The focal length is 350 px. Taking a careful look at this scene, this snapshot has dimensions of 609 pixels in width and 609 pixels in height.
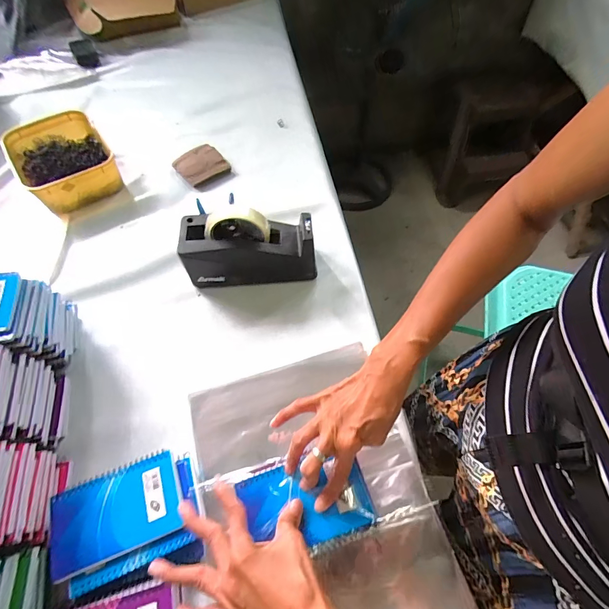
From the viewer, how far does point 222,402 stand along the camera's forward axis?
1.580ft

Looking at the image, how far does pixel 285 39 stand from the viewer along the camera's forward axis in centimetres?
112.2

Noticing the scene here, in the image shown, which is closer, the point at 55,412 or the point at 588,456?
the point at 588,456

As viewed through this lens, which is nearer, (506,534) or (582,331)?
(582,331)

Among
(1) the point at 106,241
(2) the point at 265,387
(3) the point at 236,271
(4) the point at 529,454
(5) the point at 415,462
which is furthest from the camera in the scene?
(1) the point at 106,241

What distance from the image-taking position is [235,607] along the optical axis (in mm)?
286

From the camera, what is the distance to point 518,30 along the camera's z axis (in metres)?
1.878

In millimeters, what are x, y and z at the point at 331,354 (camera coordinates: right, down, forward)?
(39, 72, 503)

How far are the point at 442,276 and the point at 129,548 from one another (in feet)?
1.409

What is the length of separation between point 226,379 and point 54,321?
251mm

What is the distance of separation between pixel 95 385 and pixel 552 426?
0.537 m

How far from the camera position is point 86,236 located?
62.4cm

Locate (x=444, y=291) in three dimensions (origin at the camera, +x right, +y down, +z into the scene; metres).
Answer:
(0.140, -0.013, 0.348)

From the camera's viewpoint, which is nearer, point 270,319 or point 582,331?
point 582,331

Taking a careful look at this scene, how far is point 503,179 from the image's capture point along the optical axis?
1.679 metres

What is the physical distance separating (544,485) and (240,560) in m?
0.252

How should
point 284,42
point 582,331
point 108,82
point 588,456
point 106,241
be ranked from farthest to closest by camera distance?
point 284,42 > point 108,82 > point 106,241 > point 588,456 > point 582,331

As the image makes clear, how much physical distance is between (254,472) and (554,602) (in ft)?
0.983

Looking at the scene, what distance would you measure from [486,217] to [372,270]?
1343mm

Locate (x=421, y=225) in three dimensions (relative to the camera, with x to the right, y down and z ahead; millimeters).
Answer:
(623, -418, 1852)

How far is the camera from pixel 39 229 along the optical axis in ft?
2.196

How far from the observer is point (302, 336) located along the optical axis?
52.7 centimetres

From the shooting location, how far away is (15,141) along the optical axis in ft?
2.253
